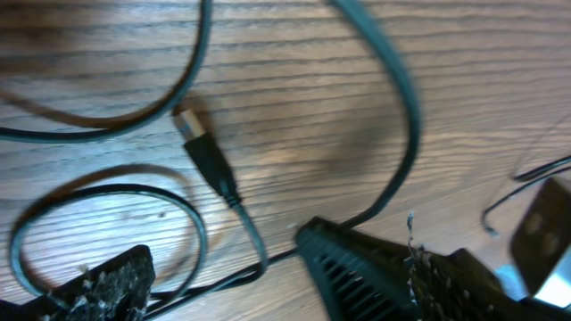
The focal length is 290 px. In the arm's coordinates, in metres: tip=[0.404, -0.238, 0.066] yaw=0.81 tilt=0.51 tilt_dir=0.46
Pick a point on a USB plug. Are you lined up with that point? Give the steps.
USB plug: pixel (201, 147)
Where the gripper would land: (222, 157)
Gap right in the image ≈ -0.010 m
Gap up in the image ≈ 0.009 m
Image right, in the arm's axes = (cos(yaw), sin(yaw)) = (cos(0.81), sin(0.81)) = (0.689, 0.724)
Image up, in the arm's axes = (-sin(yaw), cos(yaw)) = (-0.724, 0.689)
Move = gap right × image right + gap up × image up = -0.010 × (0.689, 0.724) + 0.009 × (-0.724, 0.689) = (-0.013, -0.001) m
New position = tip + move = (0.404, -0.238) + (-0.013, -0.001) = (0.391, -0.239) m
Distance to move = √((-0.013)² + (-0.001)²) = 0.013 m
Lined up (within 0.02 m)? 0.013 < 0.02, so yes
